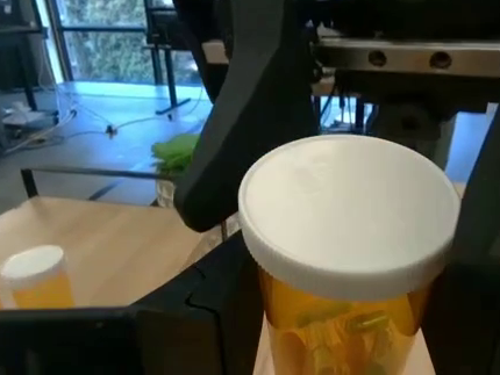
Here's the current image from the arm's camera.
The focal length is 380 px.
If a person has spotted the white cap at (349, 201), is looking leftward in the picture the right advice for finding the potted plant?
yes
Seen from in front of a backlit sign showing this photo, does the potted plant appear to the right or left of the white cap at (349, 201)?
left
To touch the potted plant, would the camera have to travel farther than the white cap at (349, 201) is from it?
yes
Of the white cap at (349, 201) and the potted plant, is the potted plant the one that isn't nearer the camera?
yes
